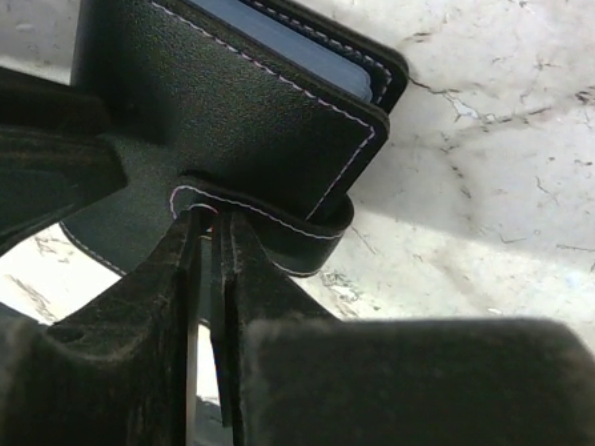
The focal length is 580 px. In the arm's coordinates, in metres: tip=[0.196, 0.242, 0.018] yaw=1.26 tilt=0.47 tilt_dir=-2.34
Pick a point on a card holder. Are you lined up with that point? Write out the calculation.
Card holder: at (205, 99)
Going straight down, the gripper lands at: (243, 175)
Gap right in the picture ≈ -0.003 m
Gap up in the picture ≈ 0.035 m
Picture right, in the arm's axes = (cos(yaw), sin(yaw)) = (cos(1.26), sin(1.26)) = (0.306, 0.952)
Picture up, in the arm's axes = (-sin(yaw), cos(yaw)) = (-0.952, 0.306)
Move = gap right * picture right + gap up * picture up = -0.003 * (0.306, 0.952) + 0.035 * (-0.952, 0.306) = (-0.034, 0.008) m
Goal = tip + move = (0.196, 0.242) + (-0.034, 0.008) = (0.162, 0.250) m
Length of the move = sqrt((-0.034)^2 + 0.008^2) = 0.035 m
Lined up (within 0.02 m)? 0.035 >= 0.02, so no
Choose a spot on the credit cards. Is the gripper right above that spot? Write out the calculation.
Credit cards: at (244, 16)
Going straight down, the gripper lands at: (243, 175)
Gap right in the picture ≈ 0.002 m
Gap up in the picture ≈ 0.052 m
Picture right, in the arm's axes = (cos(yaw), sin(yaw)) = (cos(1.26), sin(1.26)) = (0.306, 0.952)
Picture up, in the arm's axes = (-sin(yaw), cos(yaw)) = (-0.952, 0.306)
Move = gap right * picture right + gap up * picture up = 0.002 * (0.306, 0.952) + 0.052 * (-0.952, 0.306) = (-0.049, 0.018) m
Goal = tip + move = (0.196, 0.242) + (-0.049, 0.018) = (0.147, 0.260) m
Length of the move = sqrt((-0.049)^2 + 0.018^2) = 0.052 m
Lined up (within 0.02 m)? 0.052 >= 0.02, so no
